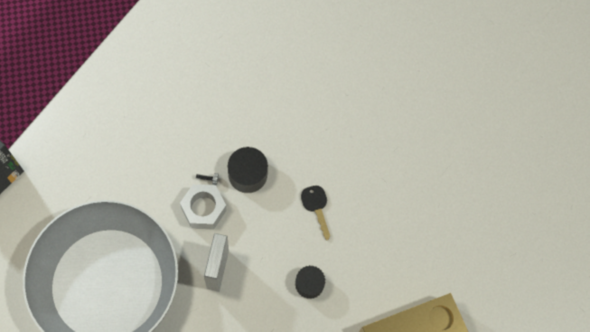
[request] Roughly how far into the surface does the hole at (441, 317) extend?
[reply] approximately 7 millimeters
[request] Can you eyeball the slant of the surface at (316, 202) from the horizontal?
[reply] approximately 0°
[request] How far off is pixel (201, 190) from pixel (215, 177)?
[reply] approximately 22 millimeters
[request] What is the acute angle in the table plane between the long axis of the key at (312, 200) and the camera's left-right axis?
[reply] approximately 73°
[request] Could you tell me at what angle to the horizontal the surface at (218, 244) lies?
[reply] approximately 0°
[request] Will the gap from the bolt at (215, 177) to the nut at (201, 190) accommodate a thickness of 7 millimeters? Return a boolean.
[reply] false
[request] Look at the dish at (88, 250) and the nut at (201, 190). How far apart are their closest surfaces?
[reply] approximately 28 millimeters
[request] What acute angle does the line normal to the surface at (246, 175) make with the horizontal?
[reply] approximately 90°
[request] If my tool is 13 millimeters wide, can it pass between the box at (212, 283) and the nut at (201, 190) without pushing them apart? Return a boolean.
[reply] true
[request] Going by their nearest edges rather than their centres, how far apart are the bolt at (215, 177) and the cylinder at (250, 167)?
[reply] approximately 9 millimeters
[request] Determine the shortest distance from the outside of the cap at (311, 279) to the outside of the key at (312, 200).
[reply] approximately 32 millimeters
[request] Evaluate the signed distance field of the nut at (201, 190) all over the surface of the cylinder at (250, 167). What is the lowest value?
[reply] approximately 16 millimeters
